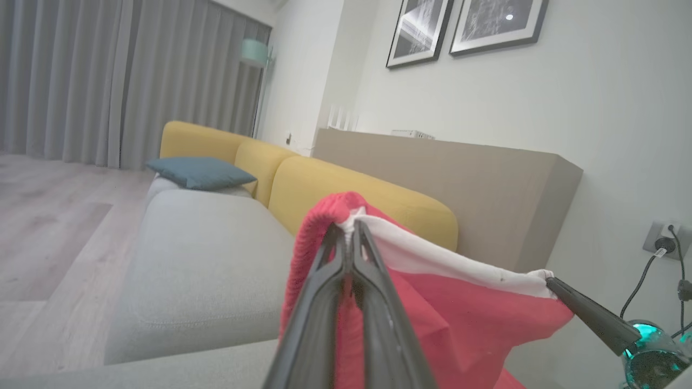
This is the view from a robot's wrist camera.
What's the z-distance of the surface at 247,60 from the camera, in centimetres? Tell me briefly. The surface at 247,60 lies at roughly 294.5 centimetres from the camera.
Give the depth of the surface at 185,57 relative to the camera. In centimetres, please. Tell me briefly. In this image, the depth of the surface at 185,57 is roughly 299.3 centimetres.
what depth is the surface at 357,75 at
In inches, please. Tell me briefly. The camera sees the surface at 357,75 at a depth of 78.8 inches.
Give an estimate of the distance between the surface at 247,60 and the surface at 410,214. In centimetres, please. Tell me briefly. The surface at 247,60 and the surface at 410,214 sit about 303.9 centimetres from each other.
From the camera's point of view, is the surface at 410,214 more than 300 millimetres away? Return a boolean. true
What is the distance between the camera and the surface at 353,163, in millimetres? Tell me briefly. Along the camera's viewing axis, the surface at 353,163 is 1514 millimetres out.
